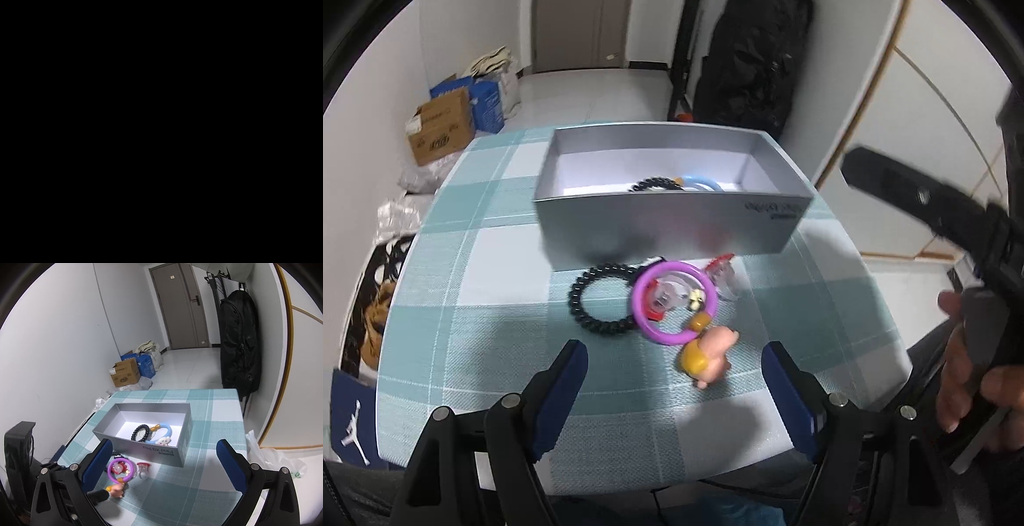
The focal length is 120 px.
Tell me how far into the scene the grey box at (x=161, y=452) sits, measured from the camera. I'd say 17.1cm.
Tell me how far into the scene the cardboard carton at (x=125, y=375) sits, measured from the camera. I'd say 117.3cm.
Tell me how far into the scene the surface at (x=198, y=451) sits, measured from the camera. I'd say 20.5cm.
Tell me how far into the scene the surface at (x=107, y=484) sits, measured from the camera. I'd say 17.9cm.
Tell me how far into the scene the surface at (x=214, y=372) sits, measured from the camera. I'd say 132.1cm.
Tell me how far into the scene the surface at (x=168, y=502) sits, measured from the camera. I'd say 14.2cm.
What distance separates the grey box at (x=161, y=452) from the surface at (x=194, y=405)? Roughly 17.6cm.
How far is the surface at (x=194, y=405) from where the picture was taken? That's 31.3cm.
